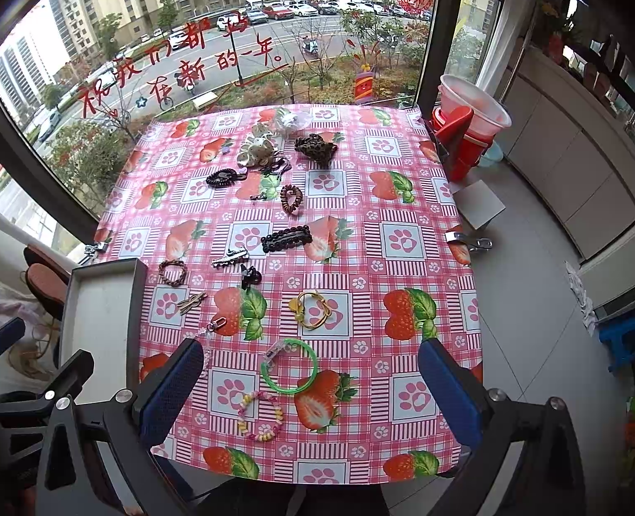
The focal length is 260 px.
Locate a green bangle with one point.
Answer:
(289, 366)

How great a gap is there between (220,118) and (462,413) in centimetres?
75.5

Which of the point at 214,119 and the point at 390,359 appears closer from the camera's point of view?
the point at 390,359

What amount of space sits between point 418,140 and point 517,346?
0.960 m

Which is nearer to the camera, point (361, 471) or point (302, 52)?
point (361, 471)

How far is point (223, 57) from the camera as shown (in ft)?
1.895

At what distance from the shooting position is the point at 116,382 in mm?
292

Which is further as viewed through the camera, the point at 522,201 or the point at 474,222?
the point at 522,201

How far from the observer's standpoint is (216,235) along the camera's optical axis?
419 millimetres

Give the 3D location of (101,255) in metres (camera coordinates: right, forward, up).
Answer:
(-0.471, 0.412, 0.011)

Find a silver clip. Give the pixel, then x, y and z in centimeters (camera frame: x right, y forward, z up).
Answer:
(230, 256), at (-13.9, 39.4, 0.3)

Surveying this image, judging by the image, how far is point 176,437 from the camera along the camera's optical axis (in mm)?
268

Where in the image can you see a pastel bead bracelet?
[260,416]

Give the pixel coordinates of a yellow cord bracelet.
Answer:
(312, 308)

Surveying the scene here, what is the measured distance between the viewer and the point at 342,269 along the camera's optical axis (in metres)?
0.387

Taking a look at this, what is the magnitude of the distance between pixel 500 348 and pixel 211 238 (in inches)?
43.72

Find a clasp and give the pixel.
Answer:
[221,323]

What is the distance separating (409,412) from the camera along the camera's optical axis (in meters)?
0.289

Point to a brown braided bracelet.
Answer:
(172,272)

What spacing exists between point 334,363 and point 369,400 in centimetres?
7.2

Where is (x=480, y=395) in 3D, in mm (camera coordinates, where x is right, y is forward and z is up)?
(56, 64, -46)

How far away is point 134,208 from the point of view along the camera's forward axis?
1.509ft

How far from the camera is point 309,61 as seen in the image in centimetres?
73.4
